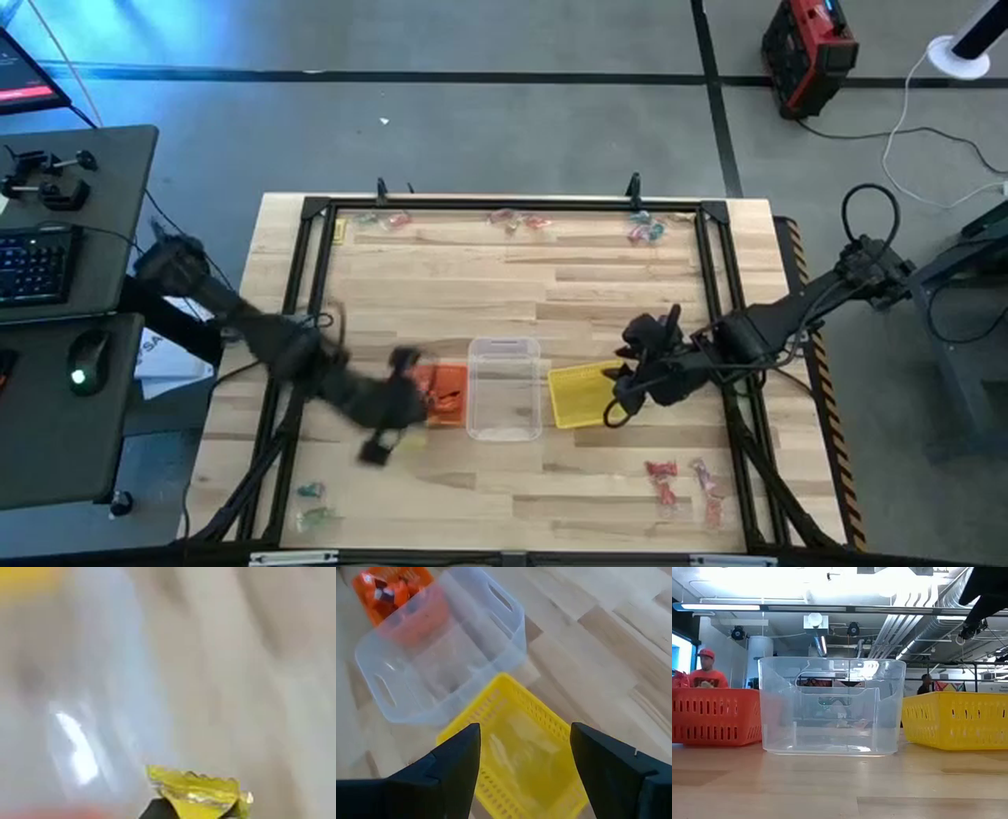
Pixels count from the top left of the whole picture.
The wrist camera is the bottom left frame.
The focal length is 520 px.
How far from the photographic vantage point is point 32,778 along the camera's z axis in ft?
1.02

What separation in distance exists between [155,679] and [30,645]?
0.291 ft

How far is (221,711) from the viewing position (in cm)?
33.6

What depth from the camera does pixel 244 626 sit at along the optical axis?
0.37 m

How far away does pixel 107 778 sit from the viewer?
312mm

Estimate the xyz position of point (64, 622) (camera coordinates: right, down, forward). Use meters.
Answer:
(-0.073, -0.049, 0.363)

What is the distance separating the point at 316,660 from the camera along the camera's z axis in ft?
1.17

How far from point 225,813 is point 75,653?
0.896 feet

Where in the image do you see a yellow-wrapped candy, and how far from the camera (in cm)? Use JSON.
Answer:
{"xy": [198, 796], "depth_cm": 9.9}

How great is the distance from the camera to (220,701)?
0.34m

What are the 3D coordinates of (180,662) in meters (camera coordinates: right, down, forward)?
(0.008, -0.020, 0.351)

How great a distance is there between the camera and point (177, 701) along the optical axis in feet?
1.11

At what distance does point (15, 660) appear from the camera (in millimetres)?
348

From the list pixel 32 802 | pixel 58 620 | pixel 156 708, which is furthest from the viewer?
pixel 58 620

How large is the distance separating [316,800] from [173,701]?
10.8 cm

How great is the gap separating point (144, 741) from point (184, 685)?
47 millimetres

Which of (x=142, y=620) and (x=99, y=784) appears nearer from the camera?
(x=99, y=784)

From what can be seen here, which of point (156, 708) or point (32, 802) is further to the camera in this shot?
point (156, 708)
